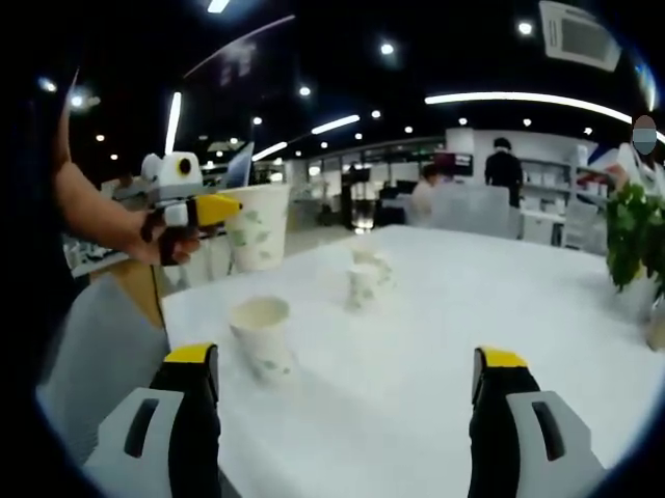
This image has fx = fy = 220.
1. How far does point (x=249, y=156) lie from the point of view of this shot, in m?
~0.579 m
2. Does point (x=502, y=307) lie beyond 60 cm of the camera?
no
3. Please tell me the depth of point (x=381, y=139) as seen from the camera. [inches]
~194.2 in
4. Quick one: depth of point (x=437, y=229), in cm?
~111.8 cm
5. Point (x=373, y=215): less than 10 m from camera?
yes
